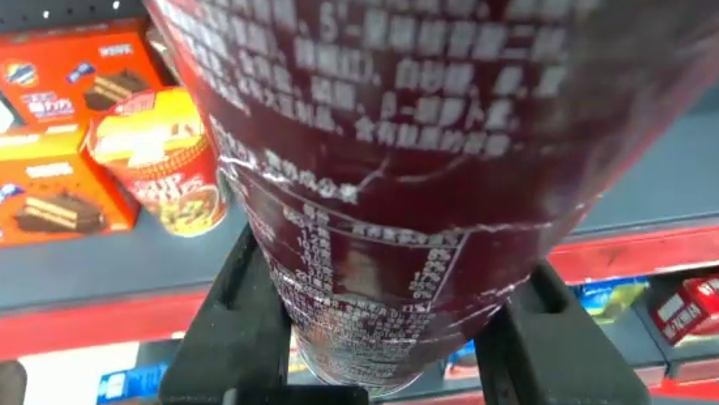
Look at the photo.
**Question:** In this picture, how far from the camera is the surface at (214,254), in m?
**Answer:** 0.354

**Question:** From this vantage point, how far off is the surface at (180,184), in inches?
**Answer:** 12.3

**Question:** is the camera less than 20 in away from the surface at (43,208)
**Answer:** yes

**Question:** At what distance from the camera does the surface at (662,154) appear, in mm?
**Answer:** 418

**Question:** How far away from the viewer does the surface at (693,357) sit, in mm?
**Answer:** 723

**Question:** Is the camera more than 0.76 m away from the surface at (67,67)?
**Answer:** no

